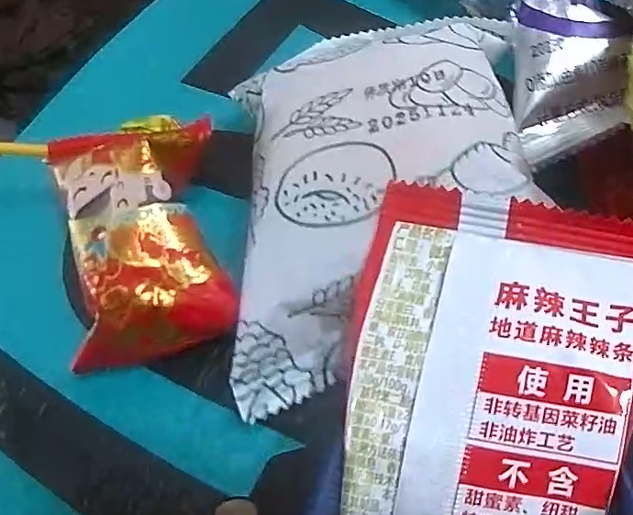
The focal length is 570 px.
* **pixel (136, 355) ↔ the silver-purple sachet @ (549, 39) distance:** 14 cm.
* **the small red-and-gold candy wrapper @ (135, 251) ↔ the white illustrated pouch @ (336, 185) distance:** 5 cm.
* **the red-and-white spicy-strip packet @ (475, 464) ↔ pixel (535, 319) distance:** 3 cm.
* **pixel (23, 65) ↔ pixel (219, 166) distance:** 57 cm.
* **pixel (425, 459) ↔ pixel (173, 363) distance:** 8 cm.
